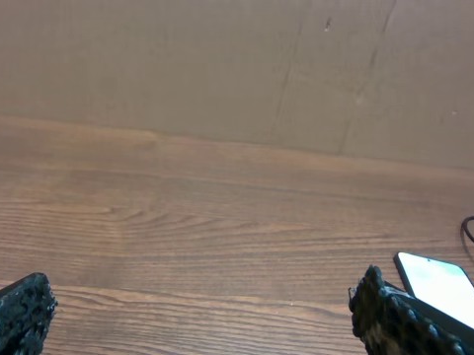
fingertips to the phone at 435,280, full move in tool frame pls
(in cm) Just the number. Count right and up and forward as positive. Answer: (25, -18, 19)
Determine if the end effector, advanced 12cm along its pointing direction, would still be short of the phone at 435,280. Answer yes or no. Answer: Yes
